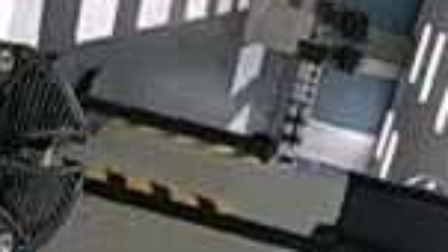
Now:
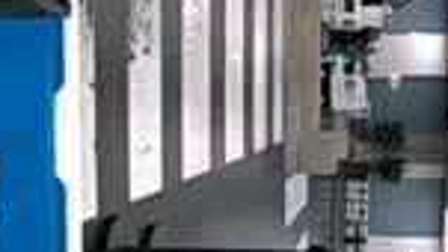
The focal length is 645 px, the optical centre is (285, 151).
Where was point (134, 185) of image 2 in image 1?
[83, 25]
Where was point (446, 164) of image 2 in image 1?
[401, 67]
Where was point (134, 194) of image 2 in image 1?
[82, 34]
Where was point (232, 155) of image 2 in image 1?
[193, 13]
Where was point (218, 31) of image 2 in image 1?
out of view
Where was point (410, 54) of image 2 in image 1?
out of view
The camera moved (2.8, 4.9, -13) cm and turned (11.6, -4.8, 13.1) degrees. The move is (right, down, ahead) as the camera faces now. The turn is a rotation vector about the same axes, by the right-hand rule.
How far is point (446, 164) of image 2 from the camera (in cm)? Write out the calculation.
Same point in image 1: (401, 67)
Lens distortion: small
Without the rotation = (401, 67) rotated by (-11.6, 4.8, -13.1) degrees = (449, 166)
Parallax in x = 449 − 446 = 3 px, too small to triangulate
Depth ≈ 1158.4 cm
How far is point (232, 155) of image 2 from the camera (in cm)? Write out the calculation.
Same point in image 1: (193, 13)
Lens distortion: small
Without the rotation = (193, 13) rotated by (-11.6, 4.8, -13.1) degrees = (235, 163)
Parallax in y = 163 − 155 = 8 px, too small to triangulate
Depth ≈ 467.8 cm
